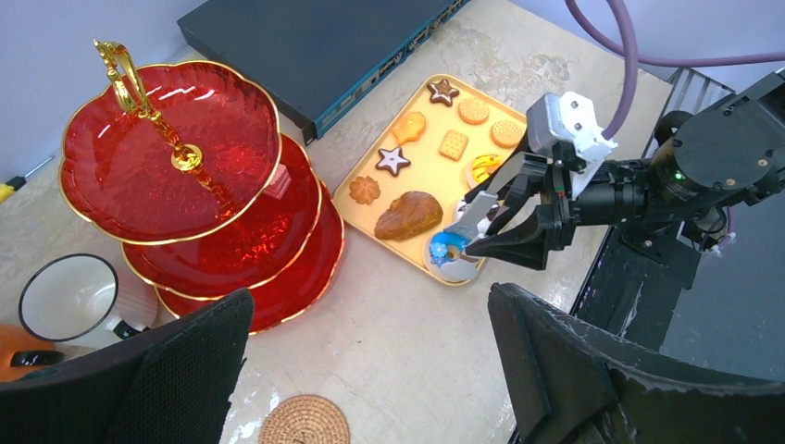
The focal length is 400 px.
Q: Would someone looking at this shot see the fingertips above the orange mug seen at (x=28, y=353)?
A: yes
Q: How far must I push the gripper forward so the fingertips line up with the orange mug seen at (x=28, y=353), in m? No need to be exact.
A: 0.09 m
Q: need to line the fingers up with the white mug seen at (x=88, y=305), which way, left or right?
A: left
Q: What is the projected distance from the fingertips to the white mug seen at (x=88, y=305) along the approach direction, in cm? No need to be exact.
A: 13 cm
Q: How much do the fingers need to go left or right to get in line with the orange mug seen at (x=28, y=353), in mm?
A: left 356 mm
